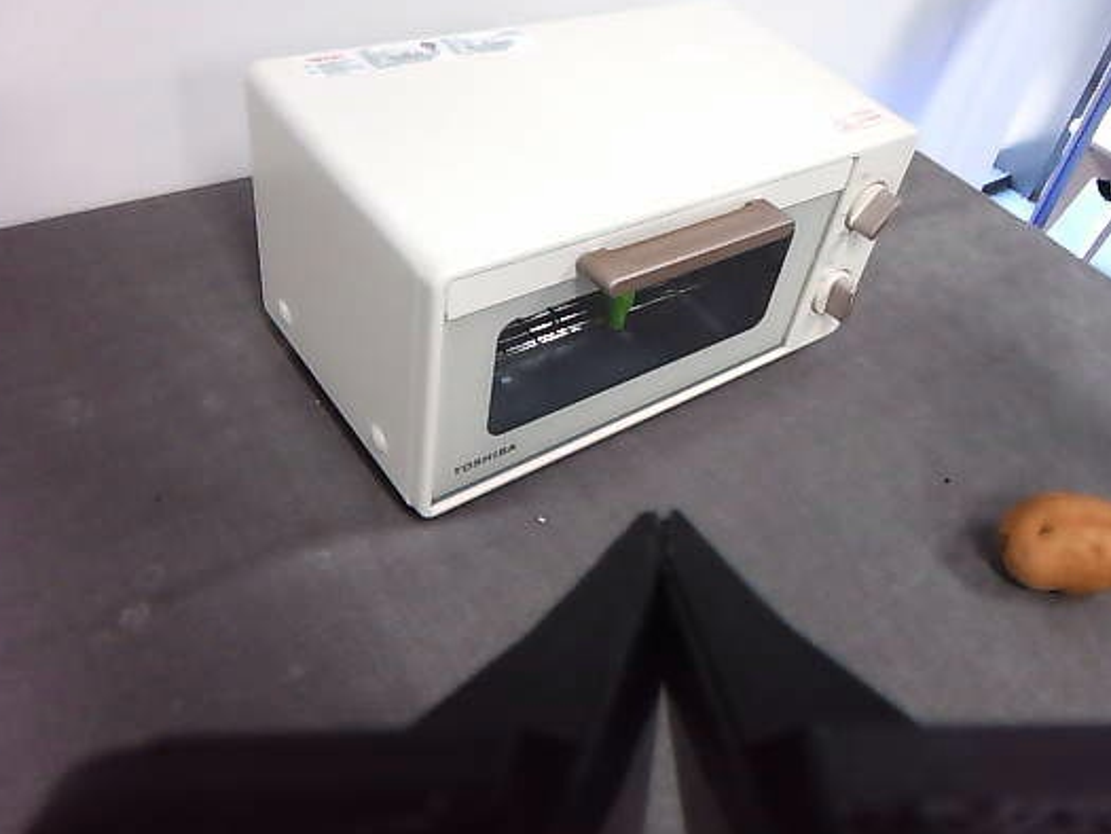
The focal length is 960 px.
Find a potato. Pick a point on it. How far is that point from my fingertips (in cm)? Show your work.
Where the fingertips would meet: at (667, 581), depth ≈ 12.3 cm
Potato: at (1071, 547), depth ≈ 59.5 cm
Forward = object depth - fingertip depth = 59.5 - 12.3 = 47.2 cm
Right of the fingertips ≈ 25.3 cm
Down from the fingertips ≈ 9.2 cm
Total distance = √(forward² + right² + down²) = √(47.2² + 25.3² + 9.2²) = 54.3 cm
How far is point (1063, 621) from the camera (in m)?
0.61
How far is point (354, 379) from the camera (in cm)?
54.7
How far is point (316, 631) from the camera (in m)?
0.51
